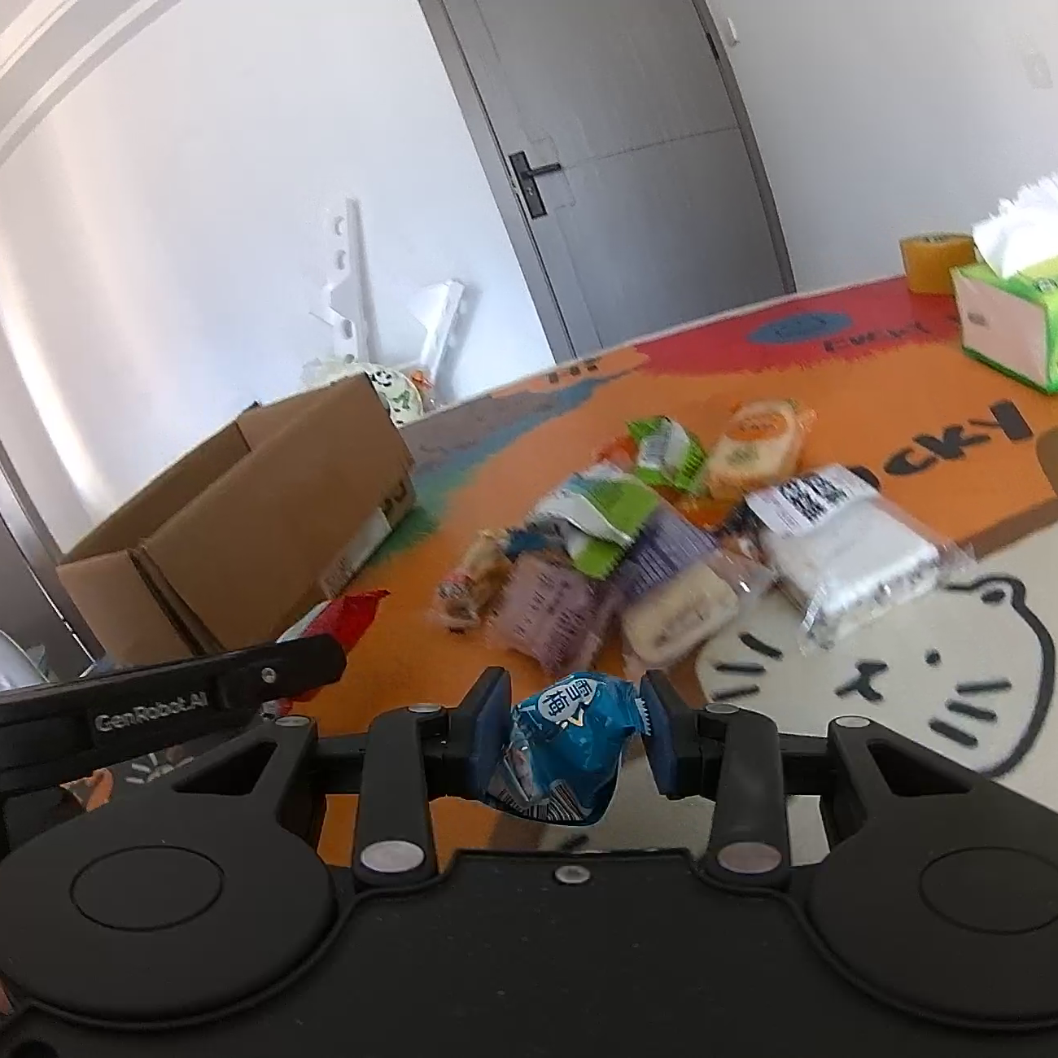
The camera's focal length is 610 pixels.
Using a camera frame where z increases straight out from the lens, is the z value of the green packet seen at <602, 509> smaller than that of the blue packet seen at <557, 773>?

no

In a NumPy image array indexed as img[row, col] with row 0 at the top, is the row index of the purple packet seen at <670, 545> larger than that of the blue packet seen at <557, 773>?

no

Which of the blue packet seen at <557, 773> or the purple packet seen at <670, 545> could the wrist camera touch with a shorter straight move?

the blue packet

